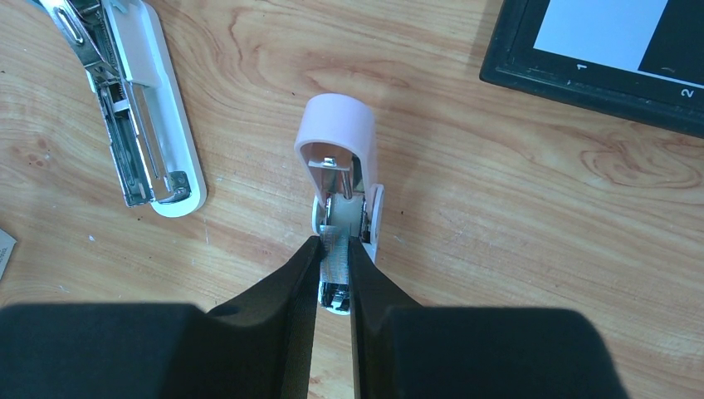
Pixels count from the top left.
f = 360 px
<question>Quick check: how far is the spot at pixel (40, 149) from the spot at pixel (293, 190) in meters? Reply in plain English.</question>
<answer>In the real scene, the spot at pixel (40, 149) and the spot at pixel (293, 190) are separated by 0.150 meters, point to point.</answer>
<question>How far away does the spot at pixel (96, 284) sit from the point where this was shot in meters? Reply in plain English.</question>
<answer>Relative to the camera, the spot at pixel (96, 284) sits at a depth of 0.206 meters.</answer>
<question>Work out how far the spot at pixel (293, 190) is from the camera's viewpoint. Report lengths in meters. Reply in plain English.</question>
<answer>The spot at pixel (293, 190) is at a depth of 0.176 meters.</answer>
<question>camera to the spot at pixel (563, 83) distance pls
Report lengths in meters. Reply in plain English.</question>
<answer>The spot at pixel (563, 83) lies at roughly 0.129 meters from the camera.</answer>
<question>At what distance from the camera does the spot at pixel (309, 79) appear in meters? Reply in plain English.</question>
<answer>The spot at pixel (309, 79) appears at a camera distance of 0.166 meters.</answer>
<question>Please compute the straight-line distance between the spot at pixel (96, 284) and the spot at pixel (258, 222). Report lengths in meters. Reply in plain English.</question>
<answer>Between the spot at pixel (96, 284) and the spot at pixel (258, 222), the distance is 0.111 meters.</answer>
